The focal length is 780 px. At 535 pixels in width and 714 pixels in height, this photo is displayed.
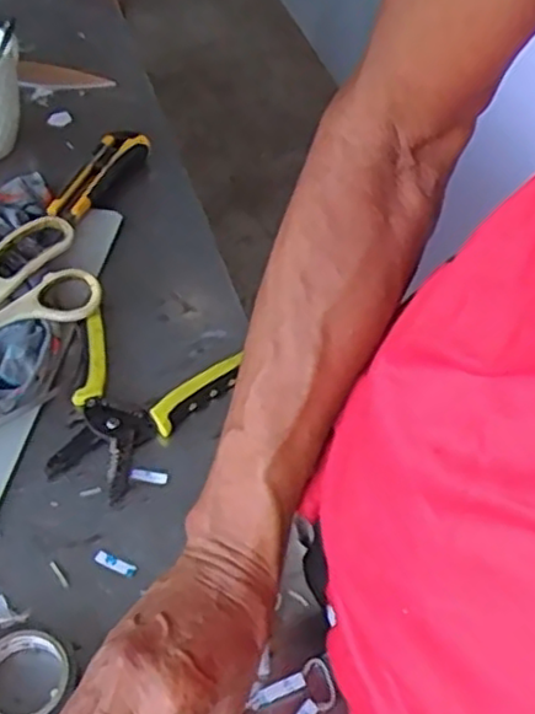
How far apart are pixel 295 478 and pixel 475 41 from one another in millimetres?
222

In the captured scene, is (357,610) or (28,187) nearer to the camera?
(357,610)

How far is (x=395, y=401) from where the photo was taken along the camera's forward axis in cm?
30.9

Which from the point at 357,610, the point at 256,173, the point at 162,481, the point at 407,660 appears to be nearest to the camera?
the point at 407,660

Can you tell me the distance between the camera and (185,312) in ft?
1.994

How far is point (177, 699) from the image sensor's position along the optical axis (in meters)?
0.347

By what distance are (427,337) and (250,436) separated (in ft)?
0.420

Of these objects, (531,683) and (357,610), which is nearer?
(531,683)

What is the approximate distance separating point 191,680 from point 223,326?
29.8 centimetres

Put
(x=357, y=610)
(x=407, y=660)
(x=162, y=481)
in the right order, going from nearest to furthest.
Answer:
1. (x=407, y=660)
2. (x=357, y=610)
3. (x=162, y=481)

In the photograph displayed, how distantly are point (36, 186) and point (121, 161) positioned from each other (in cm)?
8.1

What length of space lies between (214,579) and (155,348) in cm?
22.4

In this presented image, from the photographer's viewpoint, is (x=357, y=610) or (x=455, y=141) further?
(x=455, y=141)

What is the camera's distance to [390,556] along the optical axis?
0.967 ft

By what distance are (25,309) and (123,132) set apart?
23.6 centimetres

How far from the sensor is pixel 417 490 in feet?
0.940

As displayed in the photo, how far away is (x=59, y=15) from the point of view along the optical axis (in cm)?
87.8

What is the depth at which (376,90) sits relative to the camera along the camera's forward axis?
1.197ft

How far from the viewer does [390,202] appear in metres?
0.405

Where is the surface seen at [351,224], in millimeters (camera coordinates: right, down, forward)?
(42, -68, 399)

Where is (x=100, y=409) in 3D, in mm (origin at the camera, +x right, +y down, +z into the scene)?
(-115, 36, 533)

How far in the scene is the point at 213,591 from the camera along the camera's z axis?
1.286ft

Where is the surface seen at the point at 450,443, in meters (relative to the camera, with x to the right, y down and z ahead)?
(0.063, 0.030, 0.279)
